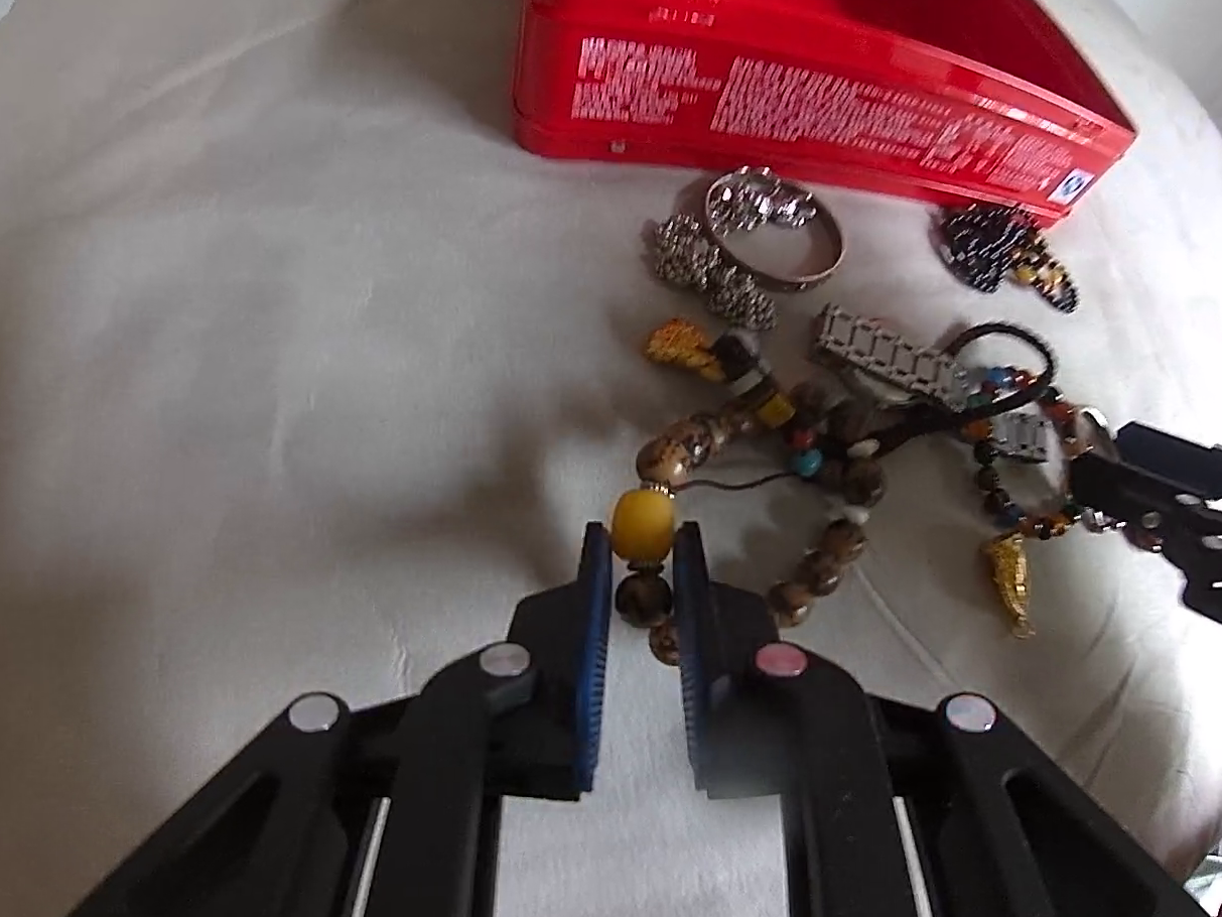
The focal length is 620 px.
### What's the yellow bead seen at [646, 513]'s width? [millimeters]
12 mm

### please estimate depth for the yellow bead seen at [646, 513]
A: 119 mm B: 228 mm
A: 119 mm

